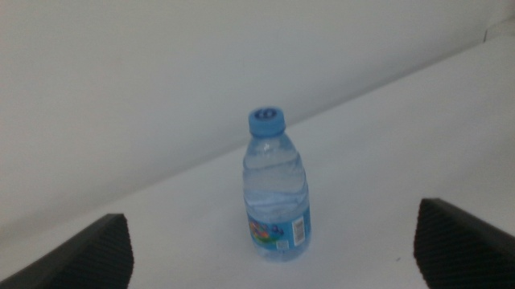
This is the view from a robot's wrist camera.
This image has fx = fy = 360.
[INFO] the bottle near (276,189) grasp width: 6.0 centimeters
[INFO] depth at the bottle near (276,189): 33.2 centimeters
